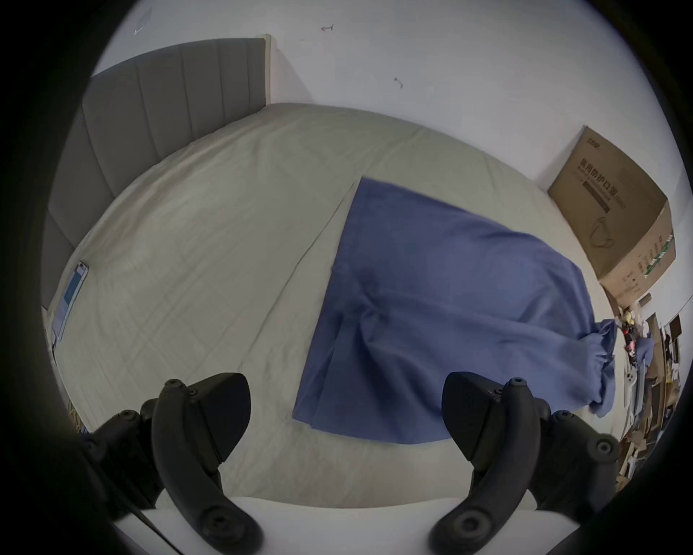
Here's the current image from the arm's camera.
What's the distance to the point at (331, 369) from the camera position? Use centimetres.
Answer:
16.1 cm
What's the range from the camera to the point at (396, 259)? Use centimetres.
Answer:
23.5 cm
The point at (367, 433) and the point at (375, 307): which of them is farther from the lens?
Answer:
the point at (375, 307)
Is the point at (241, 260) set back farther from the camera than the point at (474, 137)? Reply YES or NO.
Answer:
NO
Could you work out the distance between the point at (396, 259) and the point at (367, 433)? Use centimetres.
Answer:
18.3 cm
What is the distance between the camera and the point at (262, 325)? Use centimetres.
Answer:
17.4 cm
